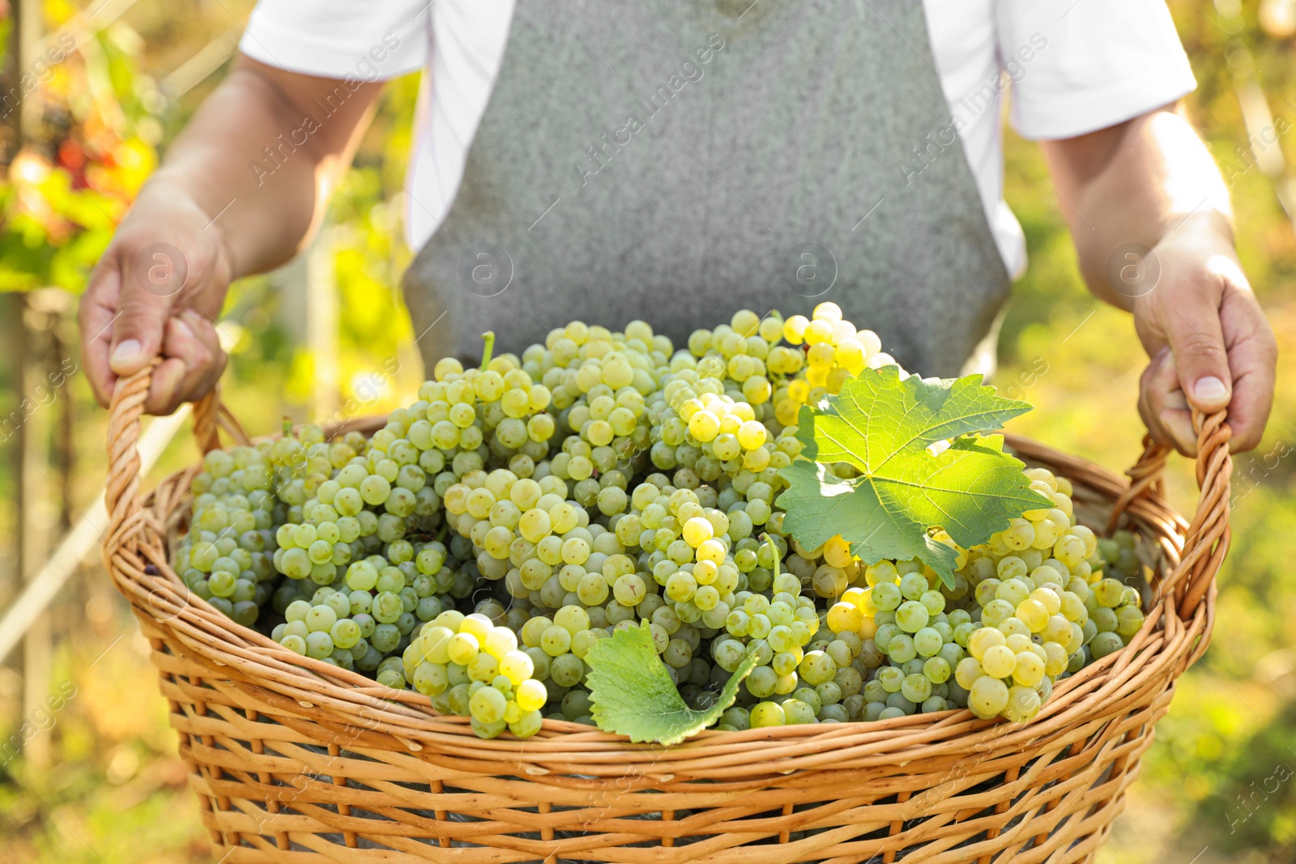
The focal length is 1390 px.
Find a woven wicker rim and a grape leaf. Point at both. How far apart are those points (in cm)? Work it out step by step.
Woven wicker rim: at (710, 747), depth ≈ 66.4 cm
Grape leaf: at (905, 468), depth ≈ 77.0 cm
Difference in the image plane ≈ 17.3 cm
Depth difference = 77.0 − 66.4 = 10.6 cm
Distance = √(difference in the image plane² + depth difference²) = √(17.3² + 10.6²) = 20.3 cm
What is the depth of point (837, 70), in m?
0.973
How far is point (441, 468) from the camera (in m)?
0.817
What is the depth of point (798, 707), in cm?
70.5
